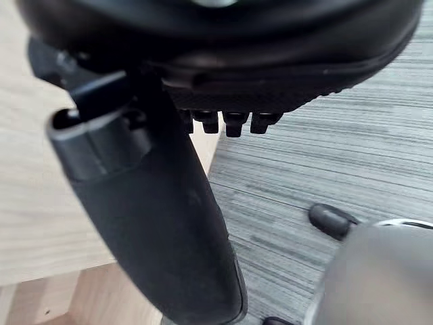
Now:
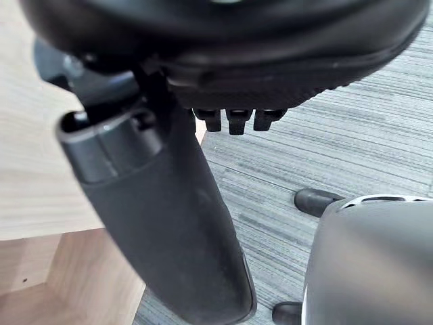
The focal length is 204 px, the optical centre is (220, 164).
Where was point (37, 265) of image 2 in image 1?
[59, 296]
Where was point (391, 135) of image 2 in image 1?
[396, 146]
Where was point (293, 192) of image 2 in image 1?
[303, 210]
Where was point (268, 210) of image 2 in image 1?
[279, 230]
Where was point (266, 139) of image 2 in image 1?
[271, 160]
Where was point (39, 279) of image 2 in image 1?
[61, 311]
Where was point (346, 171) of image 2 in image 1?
[354, 186]
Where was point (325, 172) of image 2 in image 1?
[334, 188]
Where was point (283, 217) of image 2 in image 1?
[296, 237]
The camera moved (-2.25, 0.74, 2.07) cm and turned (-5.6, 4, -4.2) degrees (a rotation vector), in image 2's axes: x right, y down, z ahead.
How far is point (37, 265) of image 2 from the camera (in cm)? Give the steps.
Match in image 1: (59, 296)
Lens distortion: small
Without the rotation = (59, 296) rotated by (5.6, -4, 4.2) degrees = (36, 264)
Disparity in x = 36 − 37 = -1 px, too small to triangulate
Depth ≈ 67.4 cm
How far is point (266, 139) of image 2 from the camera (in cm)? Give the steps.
Match in image 1: (271, 160)
Lens distortion: small
Without the rotation = (271, 160) rotated by (5.6, -4, 4.2) degrees = (257, 143)
Disparity in x = 257 − 266 = -9 px, too small to triangulate
Depth ≈ 61.6 cm
